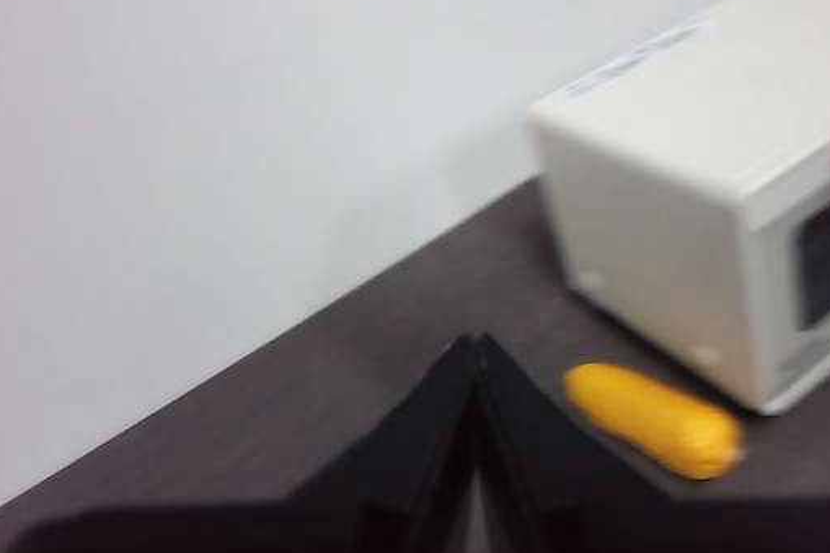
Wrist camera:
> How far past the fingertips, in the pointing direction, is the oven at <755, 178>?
Approximately 11.7 in.
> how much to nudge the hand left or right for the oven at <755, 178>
Looks like 6.3 in right.
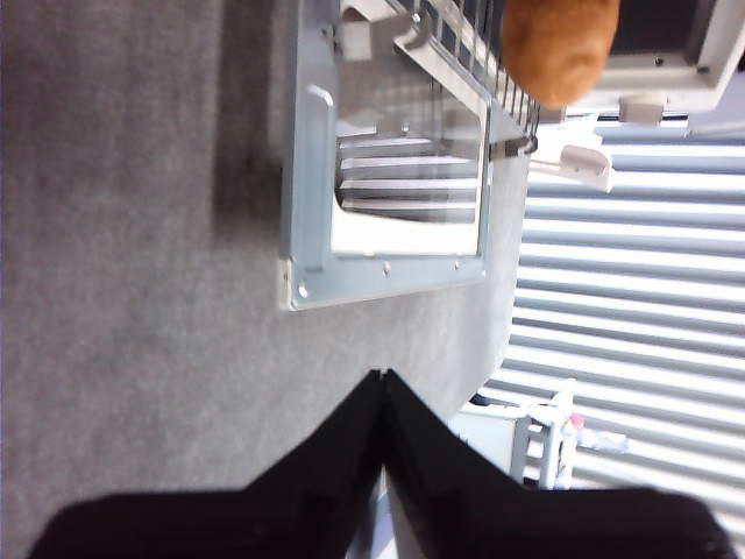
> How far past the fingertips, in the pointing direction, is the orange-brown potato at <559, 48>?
Approximately 7.1 in.
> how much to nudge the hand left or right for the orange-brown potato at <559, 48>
Looks like 3.4 in right.
